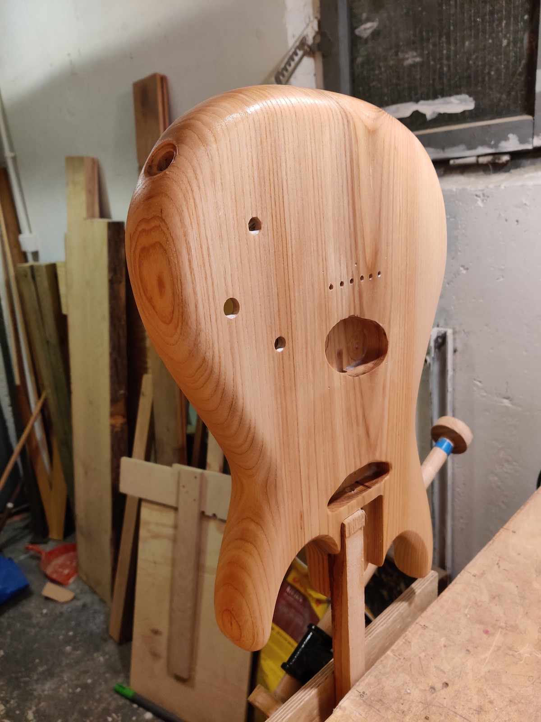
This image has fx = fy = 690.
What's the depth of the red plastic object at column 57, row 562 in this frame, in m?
1.433

